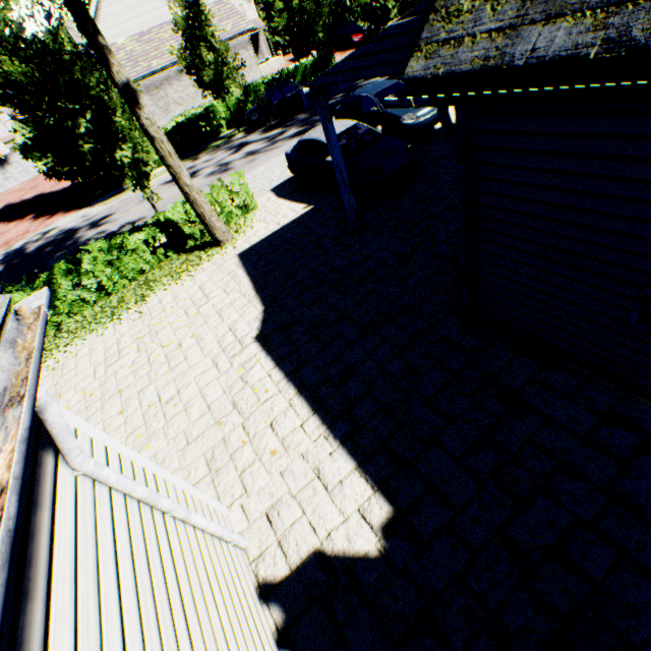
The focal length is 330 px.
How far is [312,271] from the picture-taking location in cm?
793

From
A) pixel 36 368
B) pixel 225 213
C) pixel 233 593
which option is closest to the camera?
pixel 36 368

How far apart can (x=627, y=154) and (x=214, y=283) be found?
852 cm

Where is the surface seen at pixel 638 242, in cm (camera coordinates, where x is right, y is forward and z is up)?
(281, 292, 74)

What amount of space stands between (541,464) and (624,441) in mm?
897

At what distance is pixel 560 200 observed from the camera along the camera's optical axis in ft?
10.6

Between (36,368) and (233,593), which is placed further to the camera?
(233,593)

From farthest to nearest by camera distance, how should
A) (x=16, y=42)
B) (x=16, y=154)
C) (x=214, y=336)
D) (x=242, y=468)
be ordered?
1. (x=16, y=154)
2. (x=16, y=42)
3. (x=214, y=336)
4. (x=242, y=468)

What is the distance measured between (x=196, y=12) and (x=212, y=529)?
25.6m

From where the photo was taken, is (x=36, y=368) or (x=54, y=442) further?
(x=54, y=442)

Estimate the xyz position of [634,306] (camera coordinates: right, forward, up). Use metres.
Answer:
(3.11, 3.28, 0.19)

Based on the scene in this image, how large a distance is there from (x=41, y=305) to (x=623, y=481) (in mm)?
5897

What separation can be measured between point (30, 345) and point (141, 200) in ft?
64.3

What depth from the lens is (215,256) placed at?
1027cm

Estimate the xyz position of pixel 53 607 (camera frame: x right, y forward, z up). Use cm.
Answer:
(-136, 163, -141)

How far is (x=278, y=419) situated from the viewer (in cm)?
524

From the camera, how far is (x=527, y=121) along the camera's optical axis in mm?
3057

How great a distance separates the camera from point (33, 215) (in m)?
24.4

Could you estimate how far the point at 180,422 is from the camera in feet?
19.2

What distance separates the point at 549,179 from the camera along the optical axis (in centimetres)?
321

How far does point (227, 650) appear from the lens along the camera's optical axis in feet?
8.47

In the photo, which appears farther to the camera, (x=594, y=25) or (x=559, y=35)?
(x=559, y=35)

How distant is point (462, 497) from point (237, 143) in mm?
23441
